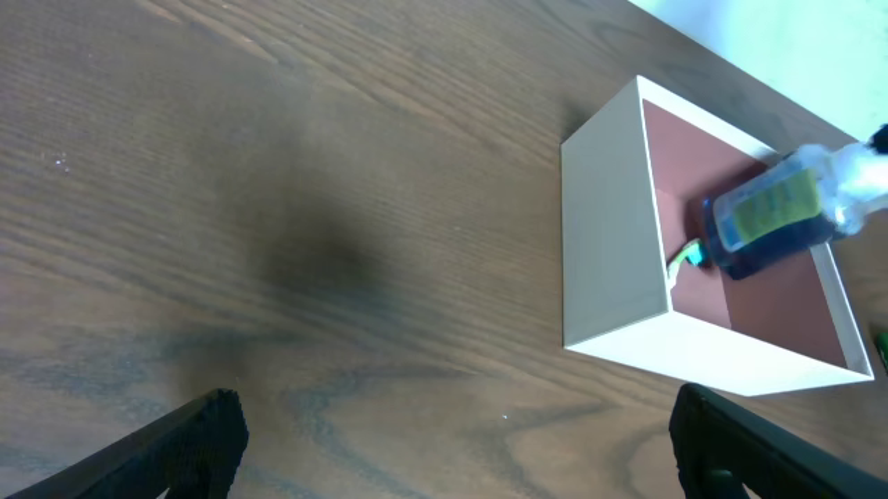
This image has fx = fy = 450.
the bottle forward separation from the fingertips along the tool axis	25.1 centimetres
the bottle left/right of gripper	Right
